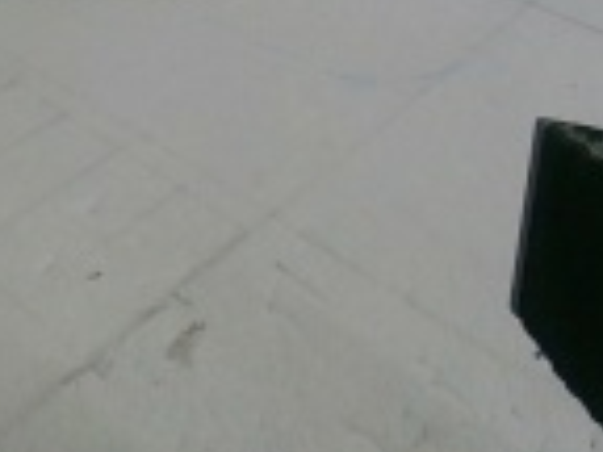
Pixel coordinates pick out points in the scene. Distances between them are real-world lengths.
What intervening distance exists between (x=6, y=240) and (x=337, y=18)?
0.402ft

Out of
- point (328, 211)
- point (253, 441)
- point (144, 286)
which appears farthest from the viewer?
point (328, 211)

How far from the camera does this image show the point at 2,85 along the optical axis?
22.5 cm

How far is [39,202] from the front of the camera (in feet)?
0.647

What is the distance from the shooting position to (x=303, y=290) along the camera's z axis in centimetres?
19.0

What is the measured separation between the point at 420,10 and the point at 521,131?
0.057m

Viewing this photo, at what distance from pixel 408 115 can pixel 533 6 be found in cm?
7.1

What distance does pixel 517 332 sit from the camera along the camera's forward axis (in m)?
0.190

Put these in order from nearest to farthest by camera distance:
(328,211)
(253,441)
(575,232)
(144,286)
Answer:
(575,232) < (253,441) < (144,286) < (328,211)

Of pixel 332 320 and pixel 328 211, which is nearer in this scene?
pixel 332 320

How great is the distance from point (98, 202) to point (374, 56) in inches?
3.66

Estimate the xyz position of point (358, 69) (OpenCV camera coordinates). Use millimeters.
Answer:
(14, -42, 247)

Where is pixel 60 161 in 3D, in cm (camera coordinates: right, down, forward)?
(-5.7, -1.5, 20.8)

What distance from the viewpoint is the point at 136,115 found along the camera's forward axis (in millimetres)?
223

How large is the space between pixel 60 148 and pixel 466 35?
0.398 feet

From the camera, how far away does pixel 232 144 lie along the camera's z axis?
0.220m

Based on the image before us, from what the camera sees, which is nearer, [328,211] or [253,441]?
[253,441]

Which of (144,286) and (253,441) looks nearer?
(253,441)

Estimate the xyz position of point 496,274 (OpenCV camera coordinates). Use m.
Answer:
(0.039, 0.009, 0.201)

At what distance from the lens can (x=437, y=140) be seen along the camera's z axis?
9.05 inches

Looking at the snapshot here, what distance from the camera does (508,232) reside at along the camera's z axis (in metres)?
0.210

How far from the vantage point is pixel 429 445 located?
0.169 meters

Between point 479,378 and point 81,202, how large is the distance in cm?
8.9
